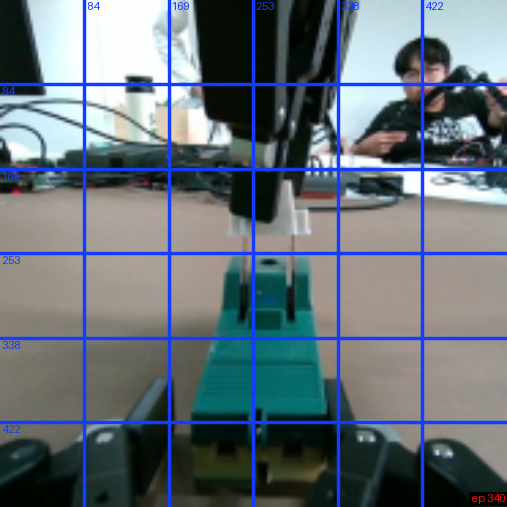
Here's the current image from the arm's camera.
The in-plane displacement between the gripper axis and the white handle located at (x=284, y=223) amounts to 0.5 inches to the right and 3.0 inches up.
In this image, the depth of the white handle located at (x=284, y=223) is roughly 7.8 inches.
